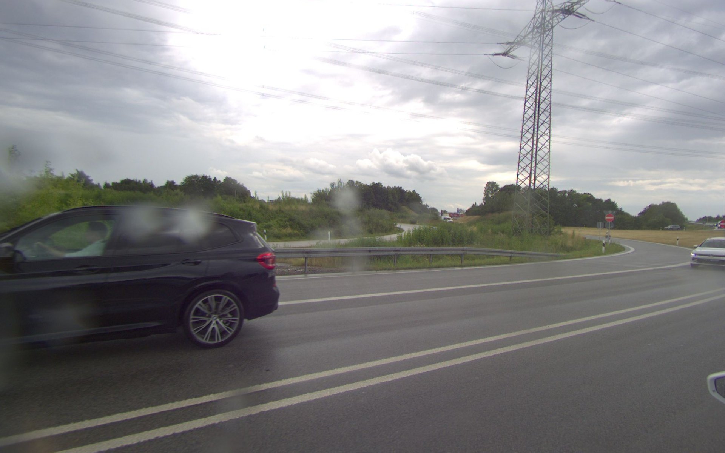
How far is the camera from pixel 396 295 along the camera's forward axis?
27.5 feet

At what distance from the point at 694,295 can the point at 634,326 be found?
478 cm

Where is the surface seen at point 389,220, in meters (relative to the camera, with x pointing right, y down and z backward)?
(3.90, -1.35, -61.00)

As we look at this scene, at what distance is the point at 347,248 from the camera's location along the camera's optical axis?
576 cm

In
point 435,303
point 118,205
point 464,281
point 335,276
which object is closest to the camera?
point 335,276

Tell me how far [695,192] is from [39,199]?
46.1m

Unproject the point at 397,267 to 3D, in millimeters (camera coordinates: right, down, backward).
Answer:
(1275, 1429, -14606)

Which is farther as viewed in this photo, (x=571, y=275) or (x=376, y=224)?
(x=376, y=224)

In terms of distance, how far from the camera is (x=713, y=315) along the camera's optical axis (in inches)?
271

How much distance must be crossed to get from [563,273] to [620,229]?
2899 cm

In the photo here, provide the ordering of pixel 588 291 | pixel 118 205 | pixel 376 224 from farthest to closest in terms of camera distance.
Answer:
1. pixel 376 224
2. pixel 118 205
3. pixel 588 291

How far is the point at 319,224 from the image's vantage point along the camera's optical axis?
43620mm

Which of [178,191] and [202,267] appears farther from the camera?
[178,191]

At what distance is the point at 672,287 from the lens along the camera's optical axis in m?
10.2

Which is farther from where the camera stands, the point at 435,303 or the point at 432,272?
the point at 432,272

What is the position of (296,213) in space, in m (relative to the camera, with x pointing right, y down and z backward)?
(-8.45, -1.88, -45.55)

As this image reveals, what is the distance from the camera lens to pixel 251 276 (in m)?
4.81

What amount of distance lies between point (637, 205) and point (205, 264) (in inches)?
1662

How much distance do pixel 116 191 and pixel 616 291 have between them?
39891 mm

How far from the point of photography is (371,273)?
5584 mm

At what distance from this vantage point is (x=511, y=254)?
70.6 feet

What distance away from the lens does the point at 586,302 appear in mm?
7824

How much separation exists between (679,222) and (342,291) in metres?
41.2
